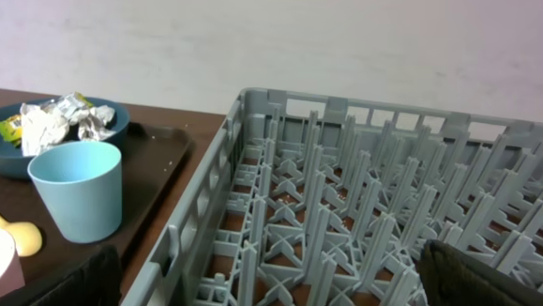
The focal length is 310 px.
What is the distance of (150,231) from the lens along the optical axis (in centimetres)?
32.7

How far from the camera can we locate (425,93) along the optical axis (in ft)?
1.889

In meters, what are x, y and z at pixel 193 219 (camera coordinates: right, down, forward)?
(-0.062, 0.053, 0.241)

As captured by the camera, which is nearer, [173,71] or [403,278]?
[403,278]

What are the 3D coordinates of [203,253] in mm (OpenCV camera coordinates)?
(-61, 91, 272)

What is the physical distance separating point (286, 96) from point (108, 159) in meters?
0.271

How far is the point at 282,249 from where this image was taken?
306 mm

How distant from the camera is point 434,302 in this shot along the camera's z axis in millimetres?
82

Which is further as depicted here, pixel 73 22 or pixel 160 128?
pixel 73 22

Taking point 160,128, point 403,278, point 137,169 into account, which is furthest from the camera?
point 160,128

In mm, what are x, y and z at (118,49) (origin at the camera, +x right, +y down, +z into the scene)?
(-294, -199, 576)

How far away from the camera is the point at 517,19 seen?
20.03 inches

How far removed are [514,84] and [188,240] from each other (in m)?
0.630

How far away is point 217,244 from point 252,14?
0.406 metres

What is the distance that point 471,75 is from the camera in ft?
1.822

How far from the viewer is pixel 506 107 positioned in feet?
1.895

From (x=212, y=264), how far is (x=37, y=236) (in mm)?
176

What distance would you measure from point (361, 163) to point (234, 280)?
182 mm

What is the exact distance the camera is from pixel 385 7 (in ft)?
1.684

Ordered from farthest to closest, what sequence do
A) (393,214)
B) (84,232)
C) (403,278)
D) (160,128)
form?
(160,128)
(393,214)
(84,232)
(403,278)

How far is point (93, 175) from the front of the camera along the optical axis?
315mm

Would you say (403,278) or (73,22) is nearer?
(403,278)

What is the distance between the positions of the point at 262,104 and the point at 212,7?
0.206 meters
